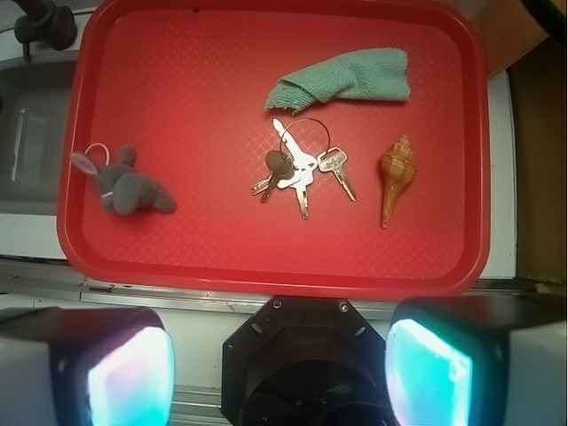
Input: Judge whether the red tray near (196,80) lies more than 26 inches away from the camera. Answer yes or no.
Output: no
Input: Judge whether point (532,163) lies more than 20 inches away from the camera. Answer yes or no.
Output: no
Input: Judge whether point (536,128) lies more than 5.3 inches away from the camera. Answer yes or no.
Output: yes
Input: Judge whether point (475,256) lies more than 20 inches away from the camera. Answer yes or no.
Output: no
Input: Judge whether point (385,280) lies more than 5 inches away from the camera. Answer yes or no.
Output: yes
